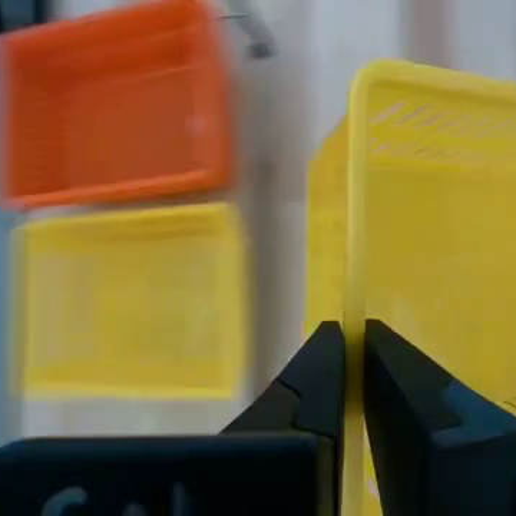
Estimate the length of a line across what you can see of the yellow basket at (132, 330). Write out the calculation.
Actual size ≈ 15.6 cm
Opposite edges: (19, 301), (245, 301)
Size in pixels = 245 - 19 = 226 px
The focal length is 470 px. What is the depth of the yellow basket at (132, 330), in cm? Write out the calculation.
Distance = focal length · actual size / size in pixels = 470 · 15.6 / 226 = 32.4 cm
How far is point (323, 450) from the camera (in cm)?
3.9
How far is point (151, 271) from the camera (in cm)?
34.1
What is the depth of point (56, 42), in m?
0.31
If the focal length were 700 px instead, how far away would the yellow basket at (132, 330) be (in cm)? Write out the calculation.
Distance = focal length · actual size / size in pixels = 700 · 15.6 / 226 = 48.3 cm
